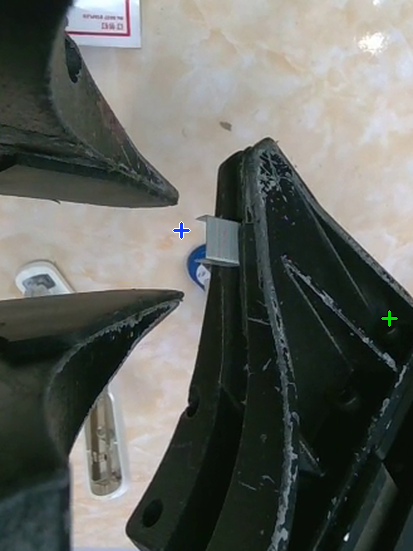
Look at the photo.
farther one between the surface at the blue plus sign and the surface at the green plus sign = surface at the blue plus sign
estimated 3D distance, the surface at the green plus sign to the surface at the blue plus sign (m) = 0.209
